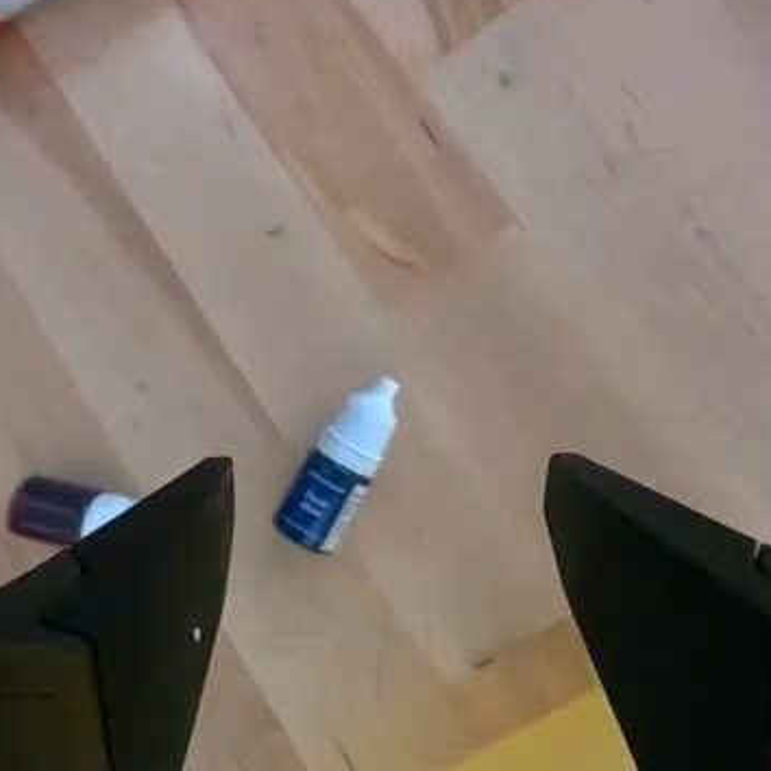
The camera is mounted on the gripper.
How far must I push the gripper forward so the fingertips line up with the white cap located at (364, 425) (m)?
0.070 metres
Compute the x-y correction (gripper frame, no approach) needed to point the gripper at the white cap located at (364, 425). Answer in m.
left by 0.003 metres, down by 0.020 metres
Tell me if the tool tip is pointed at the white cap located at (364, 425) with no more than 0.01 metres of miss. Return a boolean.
false
